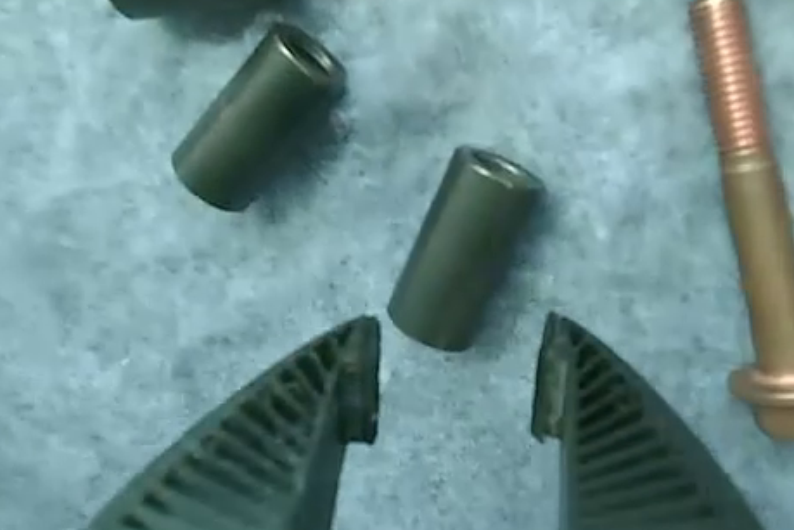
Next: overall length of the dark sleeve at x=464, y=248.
around 1.4 inches
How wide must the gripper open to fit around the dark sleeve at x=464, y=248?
around 0.7 inches
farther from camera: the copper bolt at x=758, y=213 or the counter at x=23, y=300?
the counter
